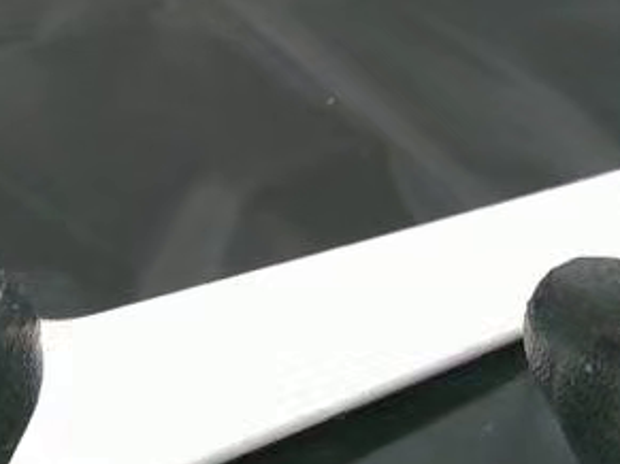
pixel (x=190, y=424) distance from lens: 17cm
pixel (x=542, y=77) distance from viewpoint: 36cm
pixel (x=352, y=399) depth value: 19cm
pixel (x=111, y=139) camera depth: 29cm
pixel (x=597, y=420) camera depth: 9cm
pixel (x=243, y=92) camera range: 33cm
camera range to pixel (x=437, y=384): 22cm
